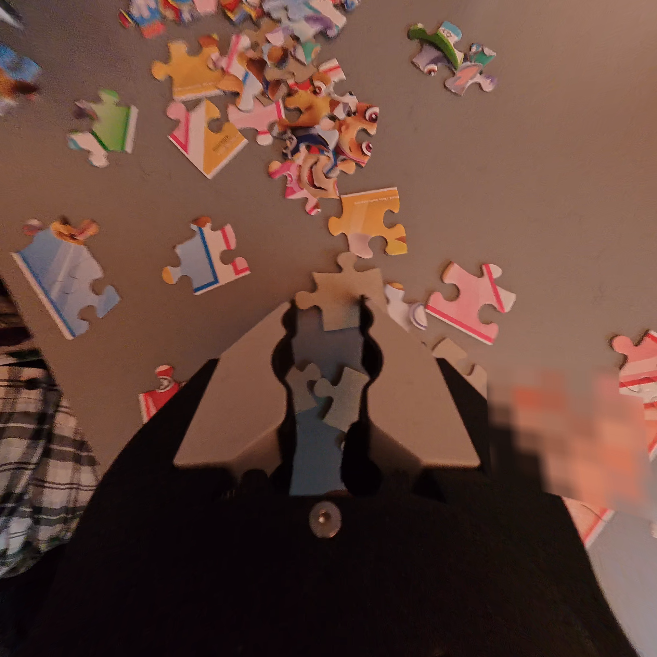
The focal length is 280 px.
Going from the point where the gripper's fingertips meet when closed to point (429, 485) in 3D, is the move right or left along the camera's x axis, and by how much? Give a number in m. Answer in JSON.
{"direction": "right", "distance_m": 0.023}

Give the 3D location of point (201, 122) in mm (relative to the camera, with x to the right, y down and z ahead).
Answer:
(-79, -128, 171)

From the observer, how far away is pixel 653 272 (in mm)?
154

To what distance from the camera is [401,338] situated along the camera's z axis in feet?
0.338

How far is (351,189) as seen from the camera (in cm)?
16.6

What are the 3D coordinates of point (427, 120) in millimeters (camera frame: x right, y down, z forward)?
(60, -126, 167)

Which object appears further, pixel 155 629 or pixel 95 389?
pixel 95 389

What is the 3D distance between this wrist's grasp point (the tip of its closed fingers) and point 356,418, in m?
0.067

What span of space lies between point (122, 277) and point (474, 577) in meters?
0.205

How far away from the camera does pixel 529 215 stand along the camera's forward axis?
0.160 meters

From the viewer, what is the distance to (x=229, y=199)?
0.168 metres

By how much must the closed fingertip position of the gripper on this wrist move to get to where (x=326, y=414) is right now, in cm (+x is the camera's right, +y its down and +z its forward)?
(-0.1, 6.4, 0.4)

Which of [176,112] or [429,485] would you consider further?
[176,112]

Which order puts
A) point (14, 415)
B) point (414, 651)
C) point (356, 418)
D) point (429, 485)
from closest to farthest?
1. point (414, 651)
2. point (429, 485)
3. point (356, 418)
4. point (14, 415)

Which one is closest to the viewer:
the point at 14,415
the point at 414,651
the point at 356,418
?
the point at 414,651

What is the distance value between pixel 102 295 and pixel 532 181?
26.5 centimetres

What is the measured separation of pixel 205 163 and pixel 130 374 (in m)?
0.135

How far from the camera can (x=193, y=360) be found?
16.2 cm

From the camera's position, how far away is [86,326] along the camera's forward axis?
16.5 centimetres

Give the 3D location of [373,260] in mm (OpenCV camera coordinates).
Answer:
(26, -40, 162)

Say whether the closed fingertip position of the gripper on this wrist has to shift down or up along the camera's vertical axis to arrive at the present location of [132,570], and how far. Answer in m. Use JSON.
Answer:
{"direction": "down", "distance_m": 0.053}

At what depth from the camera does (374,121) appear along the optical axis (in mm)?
167

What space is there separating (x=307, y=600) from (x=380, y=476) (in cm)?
12.3

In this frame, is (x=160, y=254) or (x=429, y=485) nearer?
(x=429, y=485)

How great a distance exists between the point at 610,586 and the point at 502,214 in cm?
20.5

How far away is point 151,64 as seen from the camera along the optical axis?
6.92 inches

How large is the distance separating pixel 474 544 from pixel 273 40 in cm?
25.5
